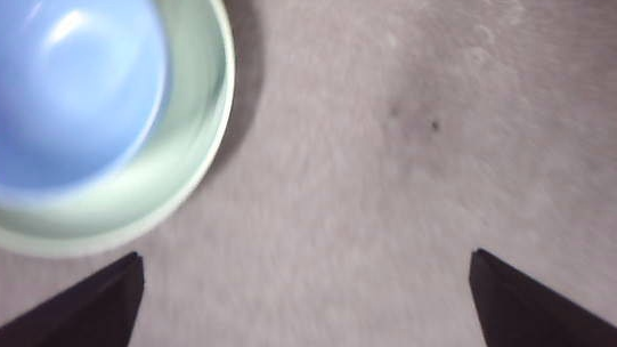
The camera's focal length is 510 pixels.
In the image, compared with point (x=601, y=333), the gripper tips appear higher.
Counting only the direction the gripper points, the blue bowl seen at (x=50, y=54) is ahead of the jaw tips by 20.1 cm.
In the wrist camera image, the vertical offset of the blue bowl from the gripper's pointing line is 1.1 cm up.
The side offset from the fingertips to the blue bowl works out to 15.2 cm left.
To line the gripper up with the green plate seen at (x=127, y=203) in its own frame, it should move 10.5 cm left and 6.8 cm down.
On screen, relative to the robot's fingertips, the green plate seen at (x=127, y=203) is higher.
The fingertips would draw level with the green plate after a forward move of 16.2 cm.
